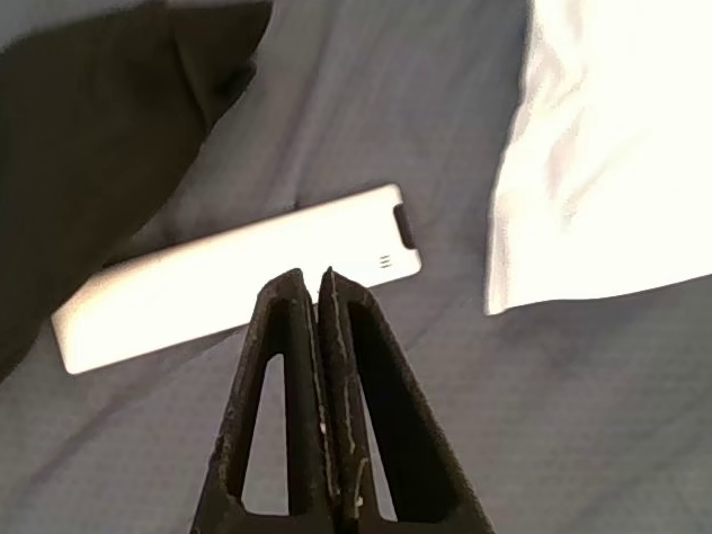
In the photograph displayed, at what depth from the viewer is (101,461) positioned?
1.133 ft

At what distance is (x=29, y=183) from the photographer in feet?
1.13

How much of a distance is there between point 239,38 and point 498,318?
205 mm

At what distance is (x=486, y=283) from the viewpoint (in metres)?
0.41

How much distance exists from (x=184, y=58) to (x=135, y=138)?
47 millimetres

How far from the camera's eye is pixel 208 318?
1.229 feet

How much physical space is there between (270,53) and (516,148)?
0.477ft

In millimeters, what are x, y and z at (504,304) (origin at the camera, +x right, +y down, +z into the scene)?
(76, 21, 397)

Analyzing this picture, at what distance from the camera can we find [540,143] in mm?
403

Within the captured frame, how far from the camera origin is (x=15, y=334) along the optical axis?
33.4 centimetres

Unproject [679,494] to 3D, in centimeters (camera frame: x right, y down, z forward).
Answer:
(16.9, 12.1, 40.0)

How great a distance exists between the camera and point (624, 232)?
1.225 ft

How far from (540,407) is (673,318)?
0.09m

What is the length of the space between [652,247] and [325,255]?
160 mm

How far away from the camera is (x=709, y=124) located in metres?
0.39

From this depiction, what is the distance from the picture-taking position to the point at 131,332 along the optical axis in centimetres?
36.6

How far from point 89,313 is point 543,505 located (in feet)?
0.85

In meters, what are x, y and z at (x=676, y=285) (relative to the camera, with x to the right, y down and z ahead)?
(0.173, 0.011, 0.424)
